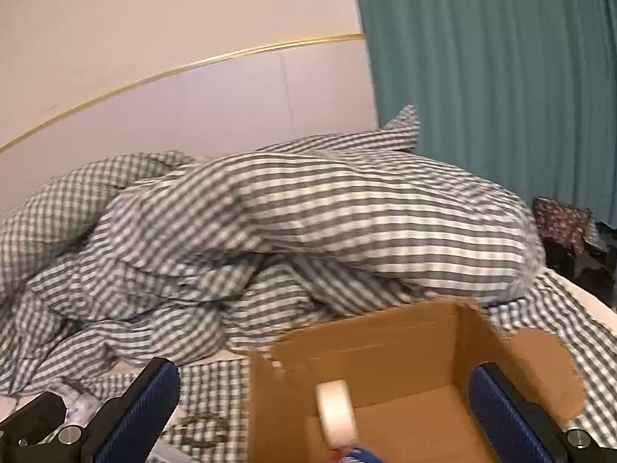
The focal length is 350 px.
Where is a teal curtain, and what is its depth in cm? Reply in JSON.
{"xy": [552, 80], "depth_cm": 137.9}
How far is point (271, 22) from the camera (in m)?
1.078
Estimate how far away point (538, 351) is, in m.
0.261
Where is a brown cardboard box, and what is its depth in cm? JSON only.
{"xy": [273, 448], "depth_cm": 29.8}
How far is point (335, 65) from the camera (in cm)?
119.3
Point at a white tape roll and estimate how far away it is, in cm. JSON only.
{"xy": [336, 412], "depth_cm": 34.8}
